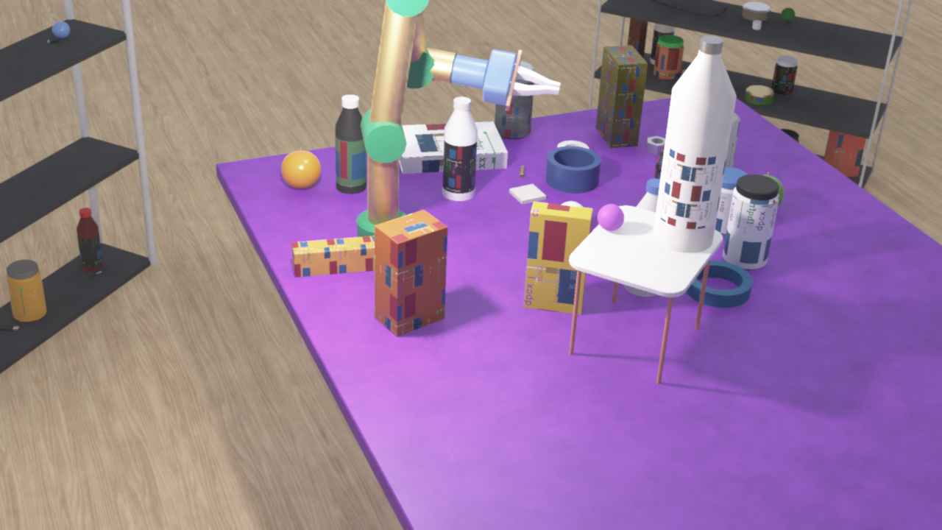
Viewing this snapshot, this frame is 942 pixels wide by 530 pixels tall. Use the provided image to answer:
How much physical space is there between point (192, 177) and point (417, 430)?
2289 millimetres

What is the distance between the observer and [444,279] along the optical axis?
1.95 m

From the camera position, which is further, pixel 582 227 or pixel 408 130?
pixel 408 130

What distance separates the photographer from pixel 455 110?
224.5 centimetres

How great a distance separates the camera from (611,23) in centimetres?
510.5

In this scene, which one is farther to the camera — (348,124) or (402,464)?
(348,124)

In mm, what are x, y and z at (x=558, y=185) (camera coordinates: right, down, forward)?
(161, -146, 2359)

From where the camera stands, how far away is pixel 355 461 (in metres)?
2.77

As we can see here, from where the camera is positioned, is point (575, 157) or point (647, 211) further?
point (575, 157)

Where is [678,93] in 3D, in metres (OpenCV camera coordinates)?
(0.285, -0.235, 1.760)

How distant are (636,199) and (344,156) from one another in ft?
1.77

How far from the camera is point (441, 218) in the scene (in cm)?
225.6

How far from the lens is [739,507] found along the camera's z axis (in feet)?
5.40

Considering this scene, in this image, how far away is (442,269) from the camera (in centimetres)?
193.5

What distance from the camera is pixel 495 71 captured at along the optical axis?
6.849ft

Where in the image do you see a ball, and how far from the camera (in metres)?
(611,217), 1.879 metres

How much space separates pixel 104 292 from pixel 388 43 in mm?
1570

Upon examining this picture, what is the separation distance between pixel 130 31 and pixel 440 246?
1498 mm
